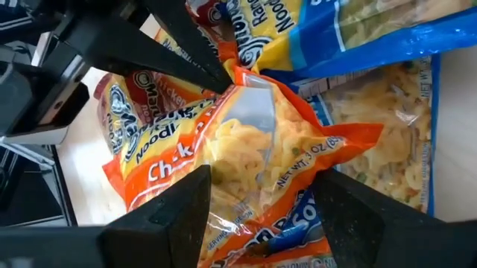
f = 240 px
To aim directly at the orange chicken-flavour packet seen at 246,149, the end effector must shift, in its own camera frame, up.
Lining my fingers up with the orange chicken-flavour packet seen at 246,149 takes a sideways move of 0.7 centimeters left.
